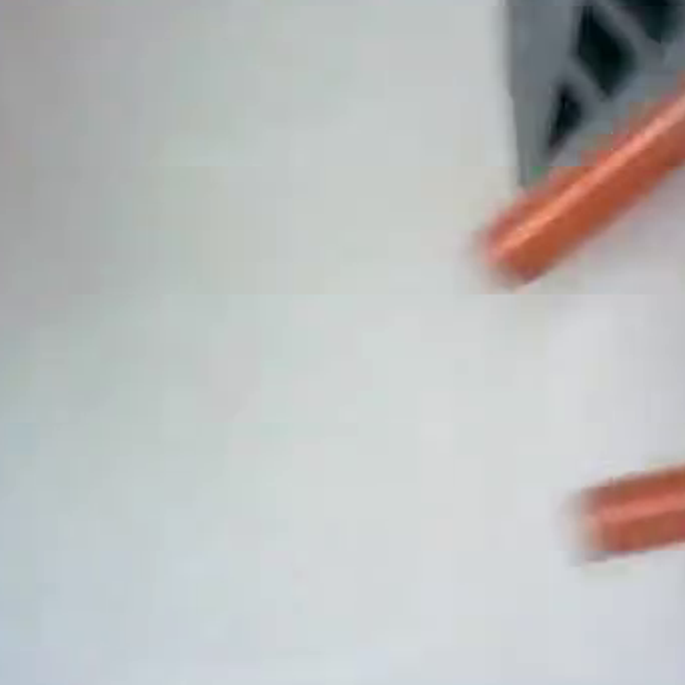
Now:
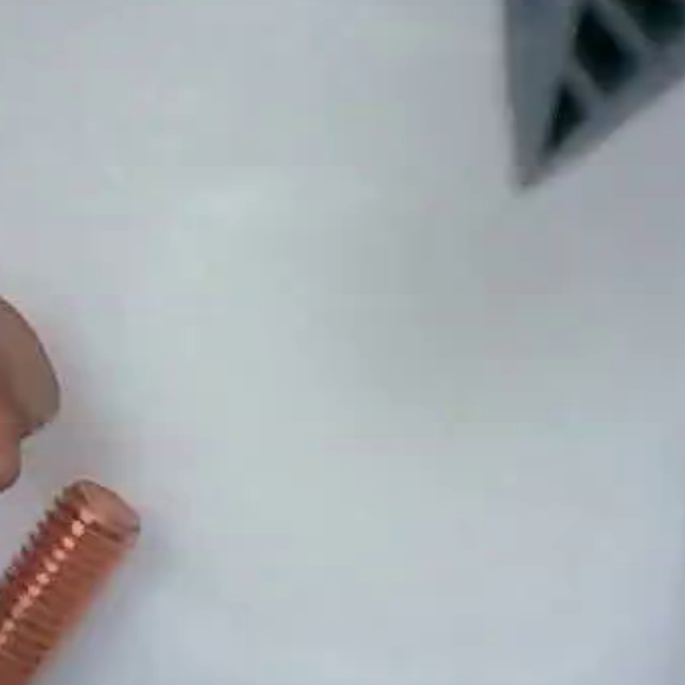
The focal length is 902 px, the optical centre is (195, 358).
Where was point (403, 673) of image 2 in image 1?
out of view
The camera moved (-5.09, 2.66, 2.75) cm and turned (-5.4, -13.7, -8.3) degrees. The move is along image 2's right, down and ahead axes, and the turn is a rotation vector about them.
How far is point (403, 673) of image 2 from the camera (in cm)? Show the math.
Match in image 1: out of view, so can't triangulate
Depth ~ 18.9 cm
